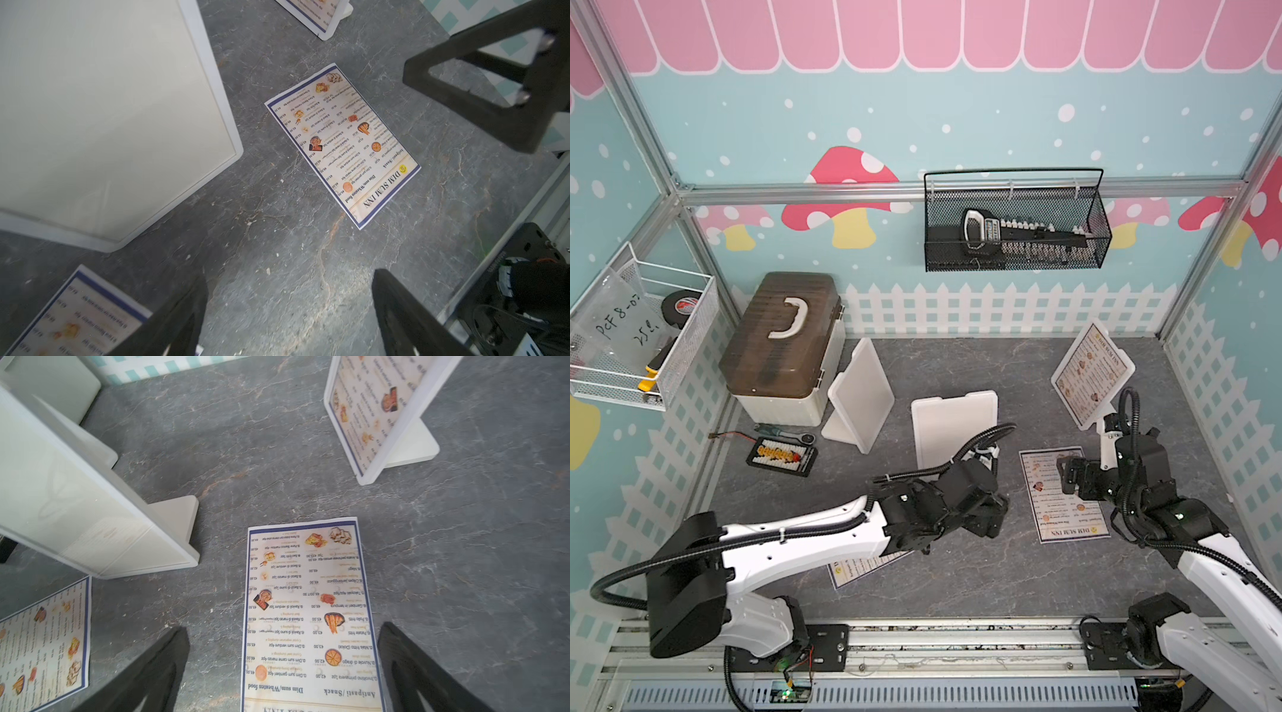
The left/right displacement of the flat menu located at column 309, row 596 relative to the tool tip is 32 millimeters to the right.
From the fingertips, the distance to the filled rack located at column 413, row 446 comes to 289 millimeters.
